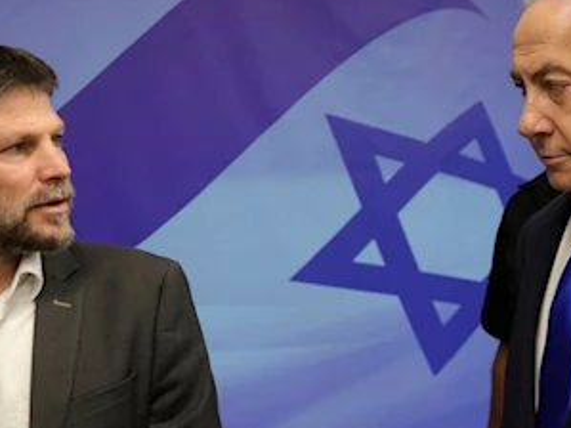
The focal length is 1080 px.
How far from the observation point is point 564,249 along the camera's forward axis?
1554 millimetres

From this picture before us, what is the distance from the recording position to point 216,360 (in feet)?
8.75

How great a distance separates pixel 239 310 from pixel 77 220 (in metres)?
0.49

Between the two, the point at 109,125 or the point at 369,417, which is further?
the point at 369,417

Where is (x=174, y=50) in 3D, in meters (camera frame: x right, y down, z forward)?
(-0.27, -0.39, 2.63)

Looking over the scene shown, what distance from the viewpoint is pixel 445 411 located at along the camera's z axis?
323 cm

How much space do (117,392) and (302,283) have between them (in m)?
1.42

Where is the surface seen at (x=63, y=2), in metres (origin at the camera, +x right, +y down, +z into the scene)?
(-0.50, -0.47, 2.46)

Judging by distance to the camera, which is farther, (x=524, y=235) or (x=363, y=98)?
(x=363, y=98)

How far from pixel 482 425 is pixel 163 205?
1346 mm

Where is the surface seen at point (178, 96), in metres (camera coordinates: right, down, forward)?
(-0.26, -0.28, 2.64)

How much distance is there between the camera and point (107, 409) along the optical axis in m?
1.44

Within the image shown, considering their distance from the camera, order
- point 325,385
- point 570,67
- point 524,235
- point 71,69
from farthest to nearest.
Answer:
point 325,385
point 71,69
point 524,235
point 570,67

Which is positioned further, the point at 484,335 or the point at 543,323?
the point at 484,335

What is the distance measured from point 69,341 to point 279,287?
4.46 ft

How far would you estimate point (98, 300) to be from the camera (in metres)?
1.50

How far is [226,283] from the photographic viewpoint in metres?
2.70

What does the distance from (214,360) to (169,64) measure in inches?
28.8

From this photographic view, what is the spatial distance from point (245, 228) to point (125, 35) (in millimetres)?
560

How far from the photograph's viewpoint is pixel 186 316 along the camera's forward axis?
5.03ft

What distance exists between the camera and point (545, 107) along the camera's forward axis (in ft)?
4.51

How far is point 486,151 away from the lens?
11.0ft

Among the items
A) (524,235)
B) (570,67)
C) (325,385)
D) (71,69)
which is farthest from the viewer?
(325,385)
